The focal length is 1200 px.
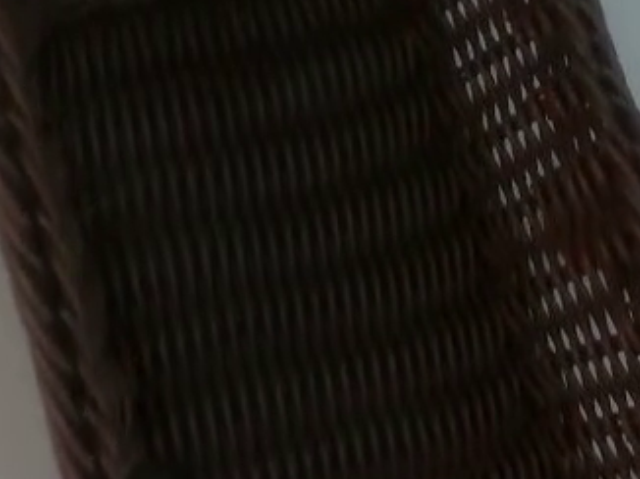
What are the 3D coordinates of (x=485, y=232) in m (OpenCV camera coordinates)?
(0.054, -0.002, 0.398)

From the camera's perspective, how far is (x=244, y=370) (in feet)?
1.199

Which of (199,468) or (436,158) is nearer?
(199,468)

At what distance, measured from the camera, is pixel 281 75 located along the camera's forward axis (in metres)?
0.390

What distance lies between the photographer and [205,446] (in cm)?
35.7

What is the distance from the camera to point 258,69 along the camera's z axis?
0.388 m

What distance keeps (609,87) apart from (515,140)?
34mm

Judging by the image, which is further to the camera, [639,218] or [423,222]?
[423,222]

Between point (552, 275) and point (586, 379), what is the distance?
0.033m

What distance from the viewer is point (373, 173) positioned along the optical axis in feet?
1.295

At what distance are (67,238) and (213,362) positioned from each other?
7.9 cm

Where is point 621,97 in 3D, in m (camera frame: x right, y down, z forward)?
(0.086, -0.041, 0.355)

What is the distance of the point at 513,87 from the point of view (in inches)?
14.74

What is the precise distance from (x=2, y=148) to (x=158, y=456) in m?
0.107

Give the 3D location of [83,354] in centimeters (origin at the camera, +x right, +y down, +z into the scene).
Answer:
(-5.8, 2.8, 29.4)

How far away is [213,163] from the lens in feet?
1.233

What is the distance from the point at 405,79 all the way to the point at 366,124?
0.023 meters

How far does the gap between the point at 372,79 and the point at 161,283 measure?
101 millimetres

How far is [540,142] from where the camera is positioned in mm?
367

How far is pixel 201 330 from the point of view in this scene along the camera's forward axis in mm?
364
